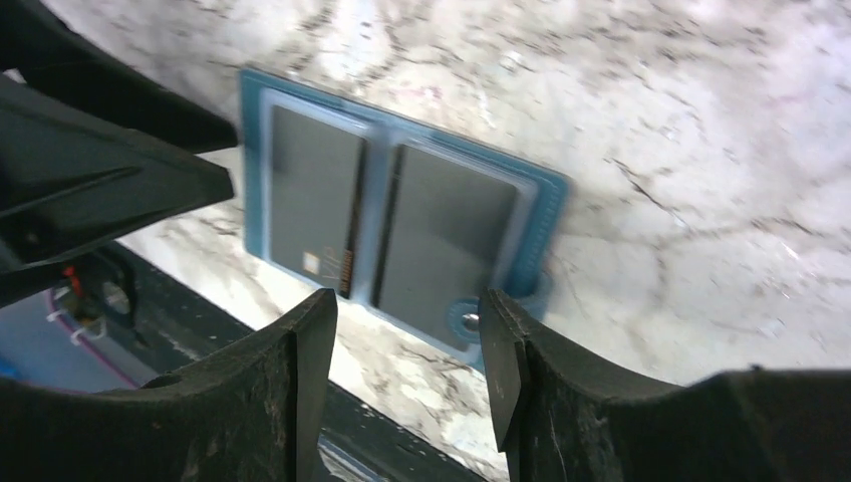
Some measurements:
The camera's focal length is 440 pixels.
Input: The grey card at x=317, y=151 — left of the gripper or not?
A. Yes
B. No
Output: A. Yes
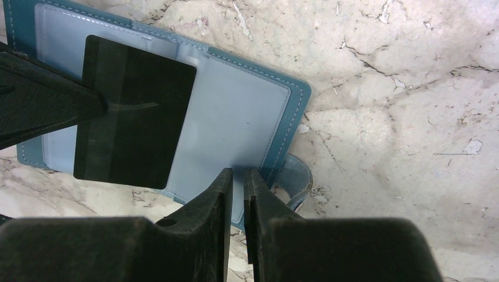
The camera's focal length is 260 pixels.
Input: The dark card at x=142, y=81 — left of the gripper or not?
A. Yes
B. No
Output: A. Yes
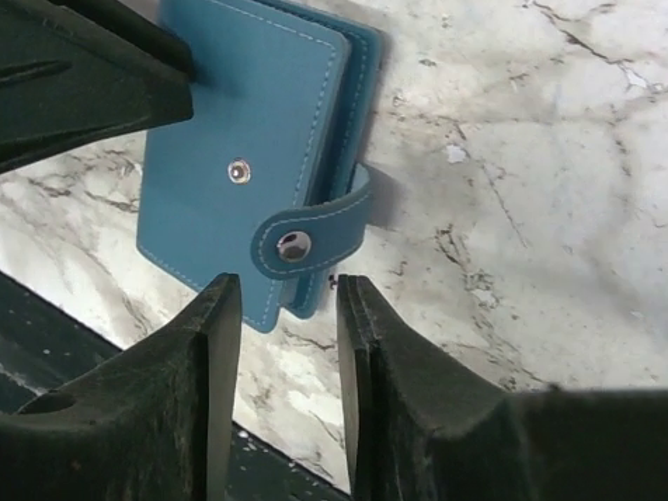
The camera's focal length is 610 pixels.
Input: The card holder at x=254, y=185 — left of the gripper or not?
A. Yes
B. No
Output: A. Yes
